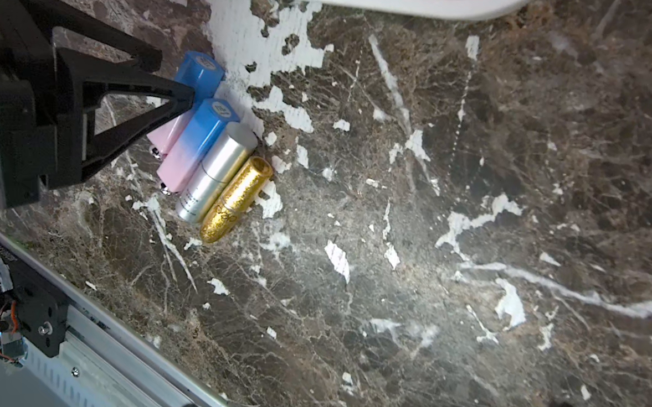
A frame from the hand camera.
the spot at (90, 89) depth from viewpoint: 19.1 cm.
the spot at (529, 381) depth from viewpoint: 20.3 cm.
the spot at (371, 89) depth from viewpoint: 21.3 cm.
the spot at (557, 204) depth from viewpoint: 17.7 cm.
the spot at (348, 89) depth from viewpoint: 22.1 cm.
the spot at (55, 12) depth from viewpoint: 21.3 cm.
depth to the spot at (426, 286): 22.2 cm.
